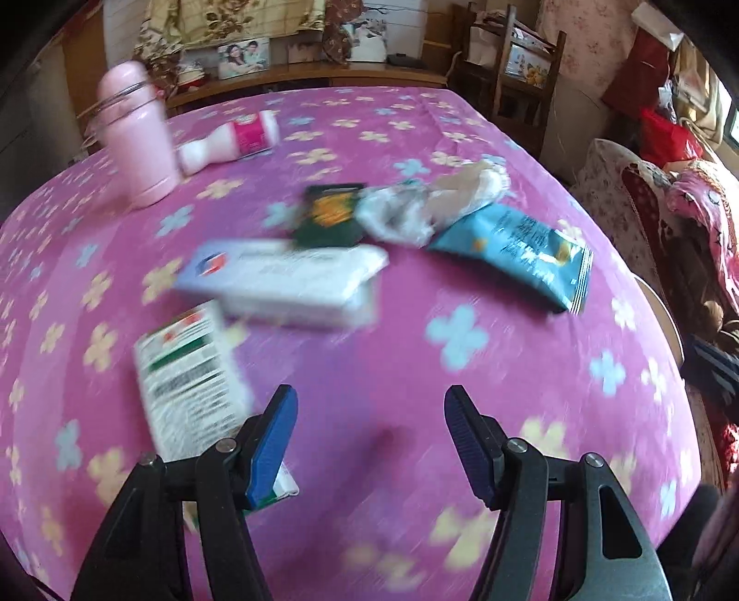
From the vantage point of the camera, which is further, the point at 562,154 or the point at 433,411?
the point at 562,154

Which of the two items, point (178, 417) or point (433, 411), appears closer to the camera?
point (178, 417)

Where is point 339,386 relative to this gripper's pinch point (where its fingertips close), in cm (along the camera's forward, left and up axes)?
(1.1, 1.5, 0.0)

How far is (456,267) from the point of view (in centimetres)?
19.1

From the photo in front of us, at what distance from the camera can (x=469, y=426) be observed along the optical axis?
3.40 inches

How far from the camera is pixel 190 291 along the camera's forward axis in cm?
14.4

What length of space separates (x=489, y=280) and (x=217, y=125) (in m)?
0.480

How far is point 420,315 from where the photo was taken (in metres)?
0.168

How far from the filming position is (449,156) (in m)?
0.294

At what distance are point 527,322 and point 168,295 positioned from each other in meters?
0.248

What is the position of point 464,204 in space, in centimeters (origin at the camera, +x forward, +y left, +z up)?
(17.3, -6.4, 7.6)

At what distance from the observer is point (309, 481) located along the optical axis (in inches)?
4.52

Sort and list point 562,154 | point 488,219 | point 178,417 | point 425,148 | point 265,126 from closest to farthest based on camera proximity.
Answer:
point 178,417 < point 488,219 < point 265,126 < point 425,148 < point 562,154

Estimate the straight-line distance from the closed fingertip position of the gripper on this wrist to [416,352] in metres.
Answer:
0.039

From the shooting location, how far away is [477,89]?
0.955m

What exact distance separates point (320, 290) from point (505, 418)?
123 mm

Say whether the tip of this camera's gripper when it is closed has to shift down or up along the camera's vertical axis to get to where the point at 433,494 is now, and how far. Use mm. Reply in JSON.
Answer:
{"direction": "down", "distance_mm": 50}

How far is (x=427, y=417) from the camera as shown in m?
0.135

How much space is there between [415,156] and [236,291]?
9.97 inches

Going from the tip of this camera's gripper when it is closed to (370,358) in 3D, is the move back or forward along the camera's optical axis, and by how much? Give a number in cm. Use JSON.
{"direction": "forward", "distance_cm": 2.1}

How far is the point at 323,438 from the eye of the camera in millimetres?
127

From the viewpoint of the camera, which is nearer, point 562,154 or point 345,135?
point 345,135

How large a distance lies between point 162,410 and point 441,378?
0.468ft

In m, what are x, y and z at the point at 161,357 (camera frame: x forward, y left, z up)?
(0.113, 0.103, -0.020)

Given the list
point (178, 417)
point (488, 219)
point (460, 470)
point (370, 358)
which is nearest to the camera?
point (178, 417)

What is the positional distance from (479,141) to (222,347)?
427 mm

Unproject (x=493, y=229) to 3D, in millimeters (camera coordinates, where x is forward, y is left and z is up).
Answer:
(181, -89, 62)
